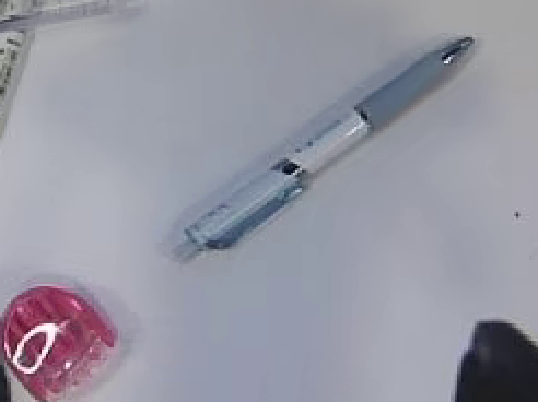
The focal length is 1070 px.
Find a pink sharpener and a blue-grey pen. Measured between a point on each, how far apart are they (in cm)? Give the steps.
Pink sharpener: pixel (53, 335), depth ~ 40.6 cm
Blue-grey pen: pixel (267, 195), depth ~ 42.1 cm
Gap across the image ~ 9.7 cm
Depth gap = 42.1 - 40.6 = 1.5 cm
Total distance = sqrt(gap across the image**2 + depth gap**2) = sqrt(9.7**2 + 1.5**2) = 9.8 cm
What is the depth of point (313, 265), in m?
0.422
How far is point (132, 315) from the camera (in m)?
0.424
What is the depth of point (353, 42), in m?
0.442
